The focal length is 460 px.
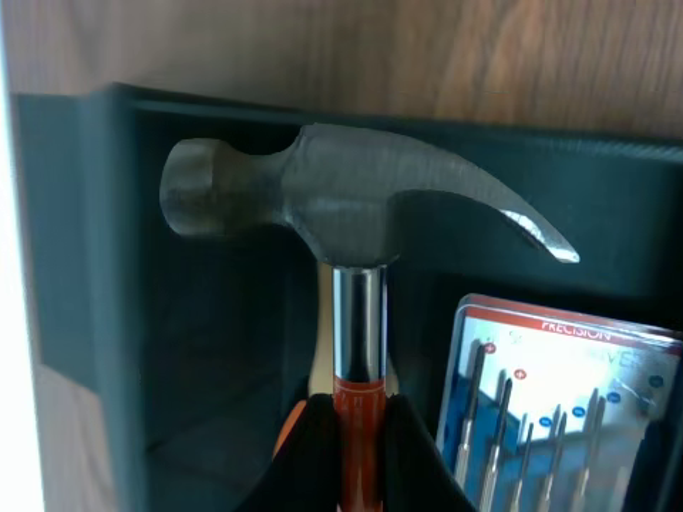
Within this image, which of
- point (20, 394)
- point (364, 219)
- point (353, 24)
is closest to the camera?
point (364, 219)

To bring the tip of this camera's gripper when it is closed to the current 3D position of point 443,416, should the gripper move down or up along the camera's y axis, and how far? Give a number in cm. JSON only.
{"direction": "down", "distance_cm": 2.3}

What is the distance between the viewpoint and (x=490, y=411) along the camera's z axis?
0.154 metres

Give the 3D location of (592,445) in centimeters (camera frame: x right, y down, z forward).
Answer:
(8.1, 6.1, 14.3)

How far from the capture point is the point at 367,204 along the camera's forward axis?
0.074 meters

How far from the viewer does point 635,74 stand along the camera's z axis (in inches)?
5.33

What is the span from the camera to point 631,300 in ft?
0.450

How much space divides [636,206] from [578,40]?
56 millimetres

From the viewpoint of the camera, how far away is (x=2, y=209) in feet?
1.124

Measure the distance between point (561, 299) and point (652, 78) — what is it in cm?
7.2

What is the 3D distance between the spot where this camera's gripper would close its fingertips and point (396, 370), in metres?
0.085

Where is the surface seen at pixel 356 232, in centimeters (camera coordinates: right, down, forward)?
(0.3, -0.4, 7.5)

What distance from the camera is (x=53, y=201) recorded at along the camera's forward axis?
31.8 centimetres

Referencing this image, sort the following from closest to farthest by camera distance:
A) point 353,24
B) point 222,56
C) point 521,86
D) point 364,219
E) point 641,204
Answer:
1. point 364,219
2. point 641,204
3. point 521,86
4. point 353,24
5. point 222,56

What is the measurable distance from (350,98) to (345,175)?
0.127 metres

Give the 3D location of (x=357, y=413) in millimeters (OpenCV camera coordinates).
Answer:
(3, 28, 82)

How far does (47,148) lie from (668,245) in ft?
1.135

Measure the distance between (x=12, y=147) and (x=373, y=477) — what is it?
1.207 feet

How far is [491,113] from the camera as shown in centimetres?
16.0

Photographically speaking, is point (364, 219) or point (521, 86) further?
point (521, 86)

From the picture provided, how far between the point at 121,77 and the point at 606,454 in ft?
0.954

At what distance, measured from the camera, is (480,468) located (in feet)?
0.519

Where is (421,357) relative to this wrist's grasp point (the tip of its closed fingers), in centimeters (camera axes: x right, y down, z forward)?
(2.6, 0.4, 7.6)

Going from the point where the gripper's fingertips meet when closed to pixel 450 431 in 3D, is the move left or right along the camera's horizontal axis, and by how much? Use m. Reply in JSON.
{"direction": "right", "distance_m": 0.034}

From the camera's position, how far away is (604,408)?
14.1 centimetres

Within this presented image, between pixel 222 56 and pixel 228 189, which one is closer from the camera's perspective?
pixel 228 189

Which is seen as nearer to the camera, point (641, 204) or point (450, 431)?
point (641, 204)
